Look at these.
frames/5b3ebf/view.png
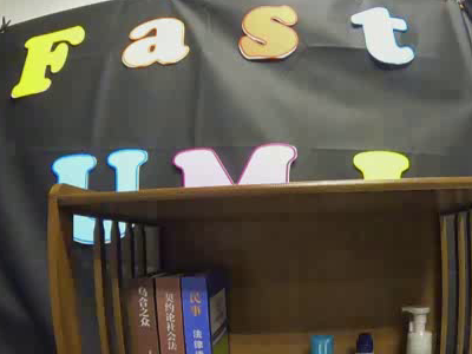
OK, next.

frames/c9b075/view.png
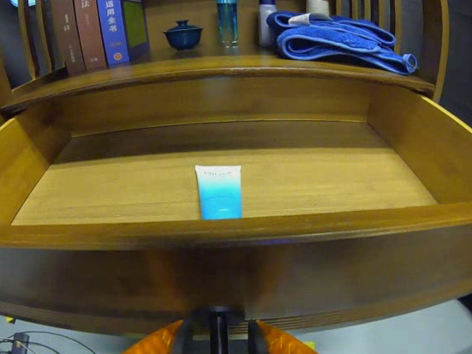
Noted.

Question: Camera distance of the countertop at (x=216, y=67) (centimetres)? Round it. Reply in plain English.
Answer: The countertop at (x=216, y=67) sits 26 centimeters from the camera.

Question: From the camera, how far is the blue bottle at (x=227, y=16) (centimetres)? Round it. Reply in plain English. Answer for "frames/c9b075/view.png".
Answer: The camera sees the blue bottle at (x=227, y=16) at a depth of 43 centimeters.

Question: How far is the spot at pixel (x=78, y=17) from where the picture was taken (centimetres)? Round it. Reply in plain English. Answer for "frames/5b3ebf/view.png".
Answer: Measured from the camera, the spot at pixel (x=78, y=17) is 132 centimeters away.

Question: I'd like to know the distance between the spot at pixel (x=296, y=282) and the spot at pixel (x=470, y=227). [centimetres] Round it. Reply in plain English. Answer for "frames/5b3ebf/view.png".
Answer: The vector from the spot at pixel (x=296, y=282) to the spot at pixel (x=470, y=227) has a length of 33 centimeters.

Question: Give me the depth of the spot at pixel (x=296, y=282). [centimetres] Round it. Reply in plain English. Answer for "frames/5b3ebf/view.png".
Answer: The range from the camera to the spot at pixel (x=296, y=282) is 67 centimeters.

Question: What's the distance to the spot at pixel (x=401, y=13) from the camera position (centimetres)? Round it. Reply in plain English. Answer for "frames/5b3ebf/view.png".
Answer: The depth of the spot at pixel (x=401, y=13) is 124 centimeters.

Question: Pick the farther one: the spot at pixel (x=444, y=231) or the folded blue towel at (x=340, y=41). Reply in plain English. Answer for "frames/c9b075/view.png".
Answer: When the spot at pixel (x=444, y=231) and the folded blue towel at (x=340, y=41) are compared by camera distance, the farther is the folded blue towel at (x=340, y=41).

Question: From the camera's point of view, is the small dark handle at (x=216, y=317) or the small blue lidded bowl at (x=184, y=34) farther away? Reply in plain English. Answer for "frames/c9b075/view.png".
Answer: Of the two, the small blue lidded bowl at (x=184, y=34) and the small dark handle at (x=216, y=317), the farther is the small blue lidded bowl.

